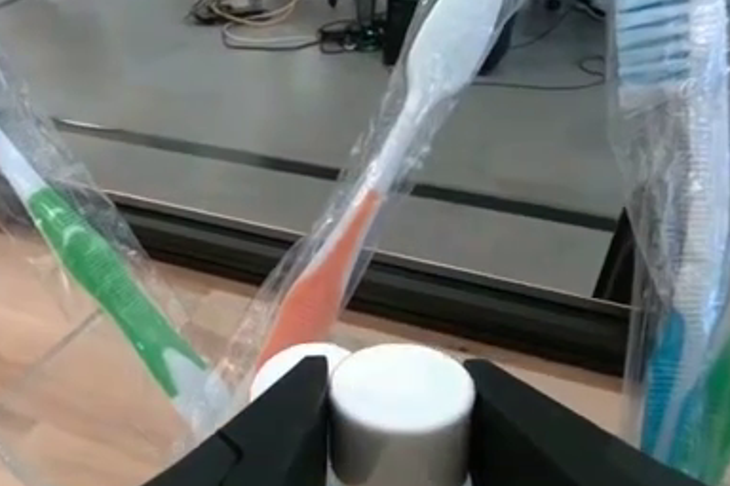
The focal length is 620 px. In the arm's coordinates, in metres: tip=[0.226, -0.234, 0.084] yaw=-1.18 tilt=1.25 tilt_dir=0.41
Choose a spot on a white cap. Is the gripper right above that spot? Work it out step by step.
White cap: at (402, 395)
Spot straight below the gripper: (396, 382)
Offset right in the picture ≈ 0.000 m
Offset up in the picture ≈ -0.014 m
Picture right, in the arm's axes = (cos(yaw), sin(yaw)) = (cos(-1.18), sin(-1.18)) = (0.381, -0.925)
Picture up, in the arm's axes = (-sin(yaw), cos(yaw)) = (0.925, 0.381)
Move = offset right × picture right + offset up × picture up = 0.000 × (0.381, -0.925) + (-0.014) × (0.925, 0.381) = (-0.013, -0.005) m
New position = tip + move = (0.226, -0.234) + (-0.013, -0.005) = (0.213, -0.239) m
Distance to move = √((-0.013)² + (-0.005)²) = 0.014 m
Lined up (within 0.02 m)? 0.014 < 0.02, so yes
